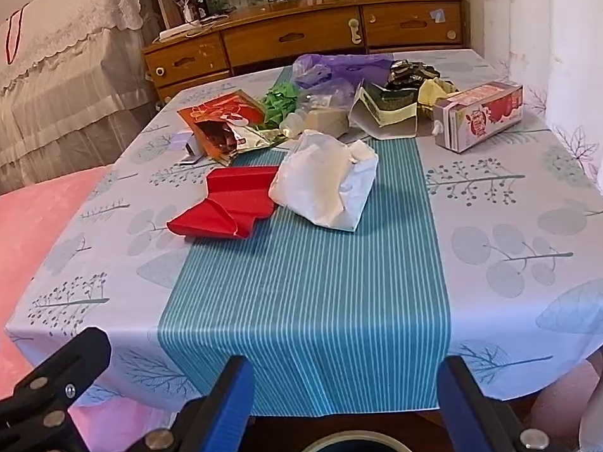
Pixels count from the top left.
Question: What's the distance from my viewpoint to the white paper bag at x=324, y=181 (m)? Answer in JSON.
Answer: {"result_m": 0.325}

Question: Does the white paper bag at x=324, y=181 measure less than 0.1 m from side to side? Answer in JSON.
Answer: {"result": true}

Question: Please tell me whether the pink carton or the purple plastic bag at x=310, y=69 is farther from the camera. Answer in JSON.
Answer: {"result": "purple plastic bag"}

